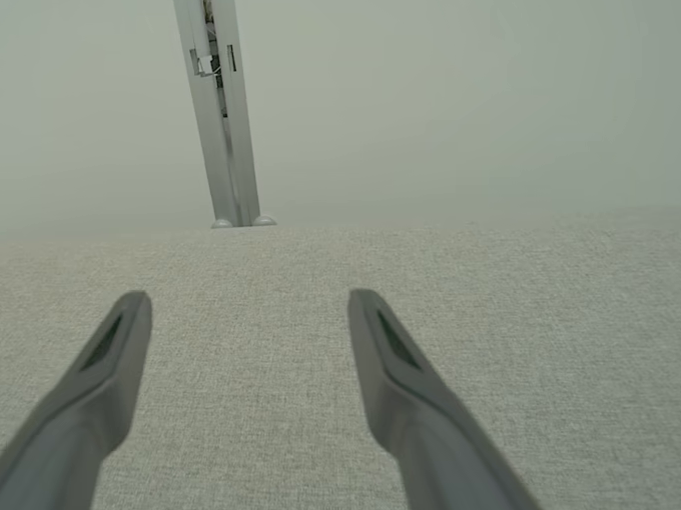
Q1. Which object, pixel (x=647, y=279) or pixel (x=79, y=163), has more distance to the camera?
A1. My answer is pixel (x=79, y=163).

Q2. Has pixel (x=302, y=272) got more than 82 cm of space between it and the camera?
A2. nope

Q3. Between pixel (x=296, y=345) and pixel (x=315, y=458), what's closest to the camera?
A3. The nearer one is pixel (x=315, y=458).

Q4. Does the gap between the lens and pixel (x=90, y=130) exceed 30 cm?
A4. yep

